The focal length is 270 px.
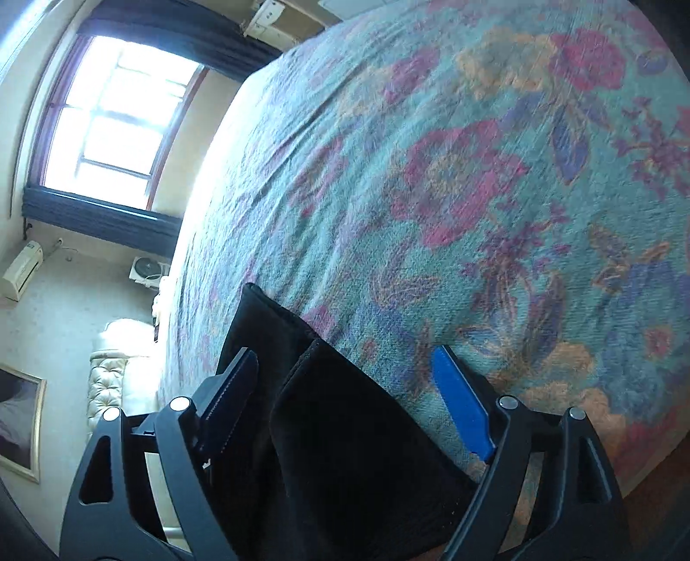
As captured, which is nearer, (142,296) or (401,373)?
(401,373)

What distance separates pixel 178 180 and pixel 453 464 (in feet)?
10.634

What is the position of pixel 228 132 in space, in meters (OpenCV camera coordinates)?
(-0.397, -0.492, 0.731)

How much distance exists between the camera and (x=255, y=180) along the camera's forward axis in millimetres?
335

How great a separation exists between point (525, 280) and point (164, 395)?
55.29 inches

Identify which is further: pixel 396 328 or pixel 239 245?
pixel 239 245

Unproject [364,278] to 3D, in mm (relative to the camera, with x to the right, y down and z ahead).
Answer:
(10, 0, 155)

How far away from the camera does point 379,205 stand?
0.157 m

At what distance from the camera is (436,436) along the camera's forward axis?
0.100m

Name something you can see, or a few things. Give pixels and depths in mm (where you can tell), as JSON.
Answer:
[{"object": "floral bed cover", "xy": [496, 173], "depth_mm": 103}, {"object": "tufted headboard", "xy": [104, 389]}, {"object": "pants", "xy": [345, 445]}]

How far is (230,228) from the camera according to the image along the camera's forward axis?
1.228 ft

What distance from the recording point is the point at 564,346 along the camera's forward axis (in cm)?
7.0

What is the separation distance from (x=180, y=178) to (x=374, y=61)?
304.3 centimetres

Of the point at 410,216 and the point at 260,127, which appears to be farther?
the point at 260,127

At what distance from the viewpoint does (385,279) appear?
0.470 ft

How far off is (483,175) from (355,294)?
98 millimetres

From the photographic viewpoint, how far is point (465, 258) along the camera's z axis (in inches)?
4.33

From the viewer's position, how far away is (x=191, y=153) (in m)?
2.313
